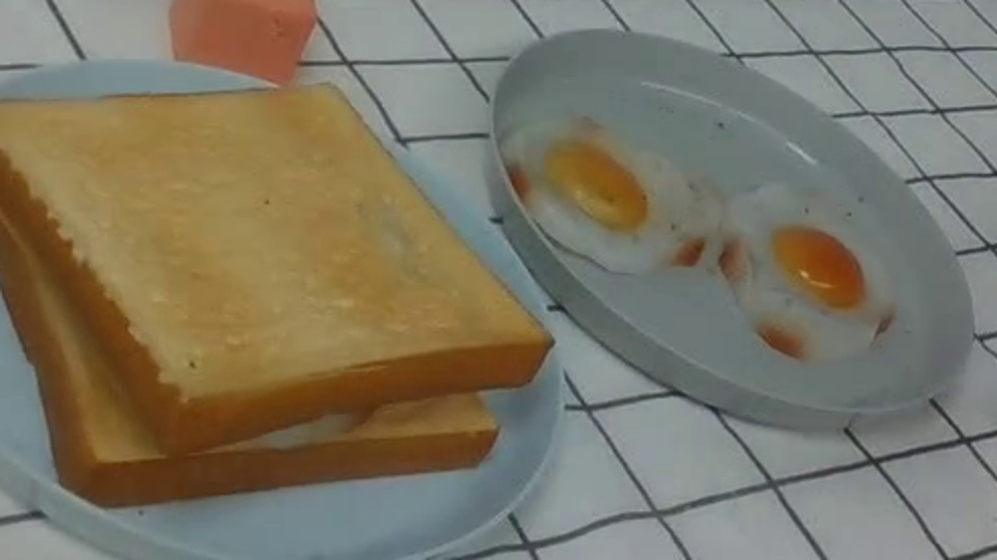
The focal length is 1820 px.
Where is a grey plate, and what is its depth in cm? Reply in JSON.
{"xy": [678, 98], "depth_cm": 69.4}
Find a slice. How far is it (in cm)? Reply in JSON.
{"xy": [274, 280], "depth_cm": 45.6}
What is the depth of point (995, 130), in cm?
79.8
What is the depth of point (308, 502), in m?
0.465
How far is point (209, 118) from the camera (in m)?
0.500
